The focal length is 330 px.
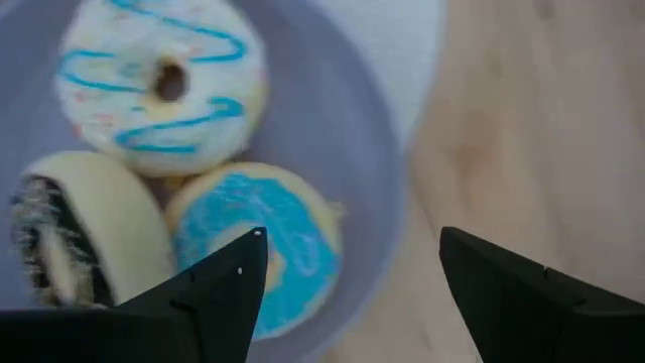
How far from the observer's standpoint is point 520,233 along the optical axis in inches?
7.02

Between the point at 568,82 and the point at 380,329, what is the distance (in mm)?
166

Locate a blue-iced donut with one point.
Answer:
(273, 237)

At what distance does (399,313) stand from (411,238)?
0.139ft

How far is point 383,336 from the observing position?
0.594 feet

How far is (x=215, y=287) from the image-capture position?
0.221 ft

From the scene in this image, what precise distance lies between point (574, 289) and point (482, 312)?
24mm

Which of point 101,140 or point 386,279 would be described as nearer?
point 101,140

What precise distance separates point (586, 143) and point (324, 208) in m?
0.149

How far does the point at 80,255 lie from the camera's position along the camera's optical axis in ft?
0.364

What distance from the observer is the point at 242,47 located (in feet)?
0.428

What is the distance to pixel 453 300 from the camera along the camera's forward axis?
181 millimetres

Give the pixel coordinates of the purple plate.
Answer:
[378,171]

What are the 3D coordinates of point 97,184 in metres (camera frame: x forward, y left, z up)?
(0.114, 0.079, 0.000)

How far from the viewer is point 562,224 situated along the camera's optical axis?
17.9 centimetres

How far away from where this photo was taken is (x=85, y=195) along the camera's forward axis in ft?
0.365

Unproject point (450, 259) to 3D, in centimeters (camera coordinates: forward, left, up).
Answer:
(10.0, -3.9, -2.3)

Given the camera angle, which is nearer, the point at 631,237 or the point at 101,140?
the point at 101,140

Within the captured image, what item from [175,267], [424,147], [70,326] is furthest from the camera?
[424,147]
